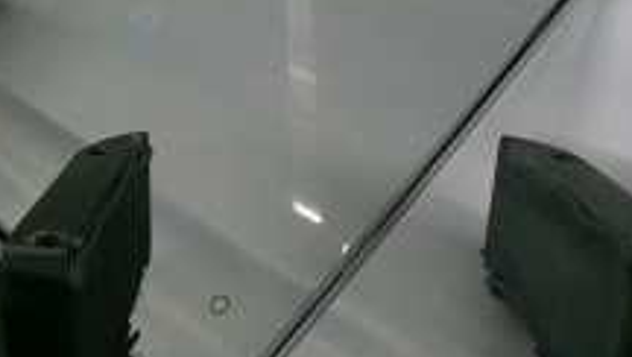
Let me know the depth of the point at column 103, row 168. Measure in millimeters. About 78 mm from the camera.
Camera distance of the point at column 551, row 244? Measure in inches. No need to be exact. Estimated at 3 in.
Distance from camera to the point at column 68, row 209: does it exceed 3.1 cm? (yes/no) Yes
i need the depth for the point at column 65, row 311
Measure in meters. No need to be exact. 0.06 m, roughly.
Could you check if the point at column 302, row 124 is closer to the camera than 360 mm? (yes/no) Yes
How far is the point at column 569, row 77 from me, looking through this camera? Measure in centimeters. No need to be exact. 13 cm, roughly.
